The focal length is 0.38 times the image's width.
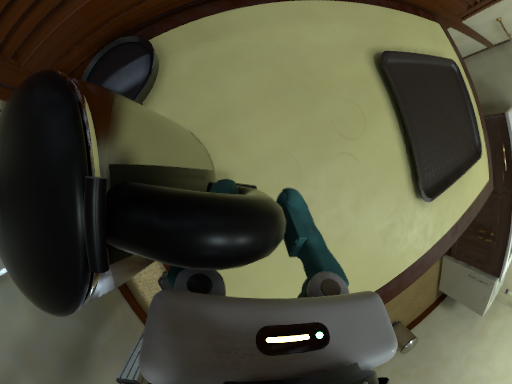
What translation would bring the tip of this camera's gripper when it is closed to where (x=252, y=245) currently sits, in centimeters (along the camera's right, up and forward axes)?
(-0.1, -1.1, -6.7)

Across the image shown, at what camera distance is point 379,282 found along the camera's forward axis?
32.4cm

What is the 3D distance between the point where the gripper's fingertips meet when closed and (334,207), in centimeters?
21.6

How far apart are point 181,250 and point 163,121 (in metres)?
0.104

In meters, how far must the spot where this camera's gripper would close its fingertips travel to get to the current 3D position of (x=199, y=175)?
0.055

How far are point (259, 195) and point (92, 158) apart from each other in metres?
0.062

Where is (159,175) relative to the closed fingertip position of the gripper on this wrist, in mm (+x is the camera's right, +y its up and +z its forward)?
(-46, 12, -39)

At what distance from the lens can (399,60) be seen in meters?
0.274

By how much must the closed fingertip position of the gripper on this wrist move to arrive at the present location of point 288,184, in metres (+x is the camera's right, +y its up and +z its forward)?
(0.048, 0.016, 0.164)

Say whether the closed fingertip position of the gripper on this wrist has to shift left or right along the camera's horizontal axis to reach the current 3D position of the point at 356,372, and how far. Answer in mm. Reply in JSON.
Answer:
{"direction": "right", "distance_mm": 24}

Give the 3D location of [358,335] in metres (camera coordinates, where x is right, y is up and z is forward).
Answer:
(0.028, -0.039, 0.037)

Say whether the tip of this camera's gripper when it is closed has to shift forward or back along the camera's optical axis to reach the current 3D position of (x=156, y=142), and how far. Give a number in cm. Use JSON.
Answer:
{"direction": "back", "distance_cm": 3.4}

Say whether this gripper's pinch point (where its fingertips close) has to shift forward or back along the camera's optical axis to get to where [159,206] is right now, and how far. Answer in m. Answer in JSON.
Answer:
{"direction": "back", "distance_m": 0.074}

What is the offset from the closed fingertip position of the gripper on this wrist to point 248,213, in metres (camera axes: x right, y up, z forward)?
(-0.002, -0.002, -0.065)

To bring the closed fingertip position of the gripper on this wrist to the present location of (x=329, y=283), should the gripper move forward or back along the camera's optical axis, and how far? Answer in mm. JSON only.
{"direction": "back", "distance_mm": 55}

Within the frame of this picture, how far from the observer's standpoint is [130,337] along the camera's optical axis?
0.909m

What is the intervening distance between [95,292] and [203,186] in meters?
0.119

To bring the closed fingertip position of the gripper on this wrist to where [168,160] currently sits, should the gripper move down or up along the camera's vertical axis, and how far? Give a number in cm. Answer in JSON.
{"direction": "up", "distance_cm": 2.2}

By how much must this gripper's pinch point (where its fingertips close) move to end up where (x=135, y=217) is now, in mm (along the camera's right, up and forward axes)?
(-35, -3, -75)

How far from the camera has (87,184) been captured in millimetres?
38
